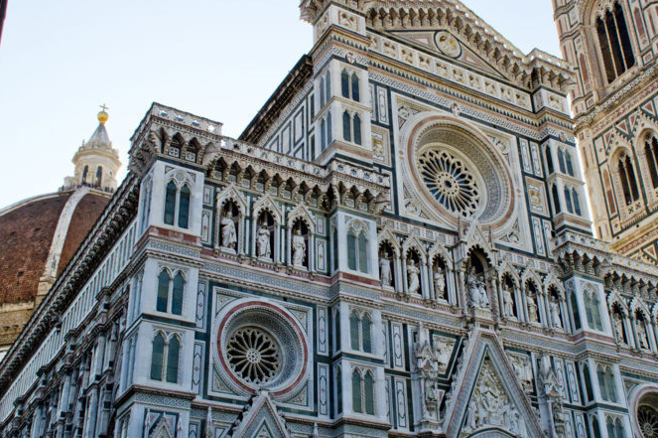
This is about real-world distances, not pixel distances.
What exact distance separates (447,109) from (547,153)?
4.49 meters

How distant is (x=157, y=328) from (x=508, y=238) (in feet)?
44.8

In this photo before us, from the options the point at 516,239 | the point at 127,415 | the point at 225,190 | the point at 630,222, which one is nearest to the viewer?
the point at 127,415

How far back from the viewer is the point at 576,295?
2998 cm

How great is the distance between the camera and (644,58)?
4499 cm

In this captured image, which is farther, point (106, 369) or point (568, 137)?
point (568, 137)

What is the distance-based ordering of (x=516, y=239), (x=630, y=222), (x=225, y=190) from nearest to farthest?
(x=225, y=190) < (x=516, y=239) < (x=630, y=222)

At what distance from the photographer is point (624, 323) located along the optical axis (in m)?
31.0

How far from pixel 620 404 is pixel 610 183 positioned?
761 inches

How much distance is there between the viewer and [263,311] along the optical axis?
938 inches

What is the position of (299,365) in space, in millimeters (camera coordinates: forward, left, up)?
(23552, 792, -3909)

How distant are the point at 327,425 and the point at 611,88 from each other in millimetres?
30668

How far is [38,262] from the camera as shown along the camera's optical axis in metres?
65.6

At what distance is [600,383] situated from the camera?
28.4 m

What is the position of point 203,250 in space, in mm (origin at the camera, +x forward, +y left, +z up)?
(23664, 3344, -850)

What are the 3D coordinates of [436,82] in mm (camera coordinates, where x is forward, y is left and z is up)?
(32003, -3924, 4972)

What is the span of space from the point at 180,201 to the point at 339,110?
6977 mm

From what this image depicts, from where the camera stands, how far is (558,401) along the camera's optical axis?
89.0ft

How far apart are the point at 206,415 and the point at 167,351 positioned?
184 centimetres

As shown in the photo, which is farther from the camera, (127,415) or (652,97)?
(652,97)

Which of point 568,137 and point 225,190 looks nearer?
point 225,190

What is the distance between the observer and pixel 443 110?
104 feet

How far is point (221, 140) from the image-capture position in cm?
2527
